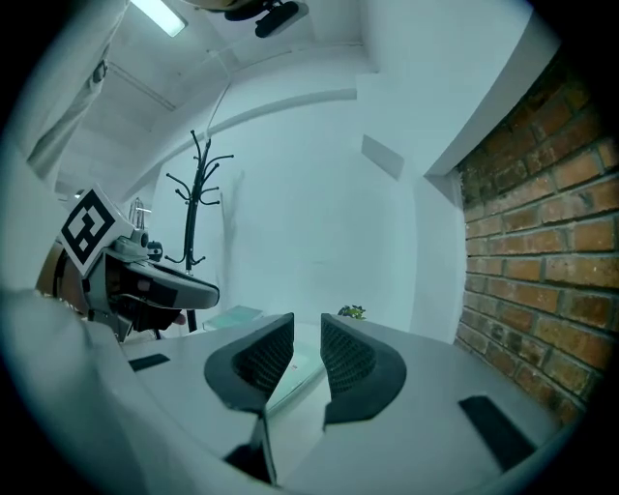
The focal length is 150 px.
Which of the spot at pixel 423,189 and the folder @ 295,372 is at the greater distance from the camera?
the spot at pixel 423,189

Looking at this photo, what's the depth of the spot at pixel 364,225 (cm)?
64.0 cm

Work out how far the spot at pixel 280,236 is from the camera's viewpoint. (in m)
0.742 m

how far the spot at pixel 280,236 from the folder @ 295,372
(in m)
0.585 m

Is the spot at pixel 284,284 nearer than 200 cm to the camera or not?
yes

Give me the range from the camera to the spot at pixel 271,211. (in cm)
76.8 cm

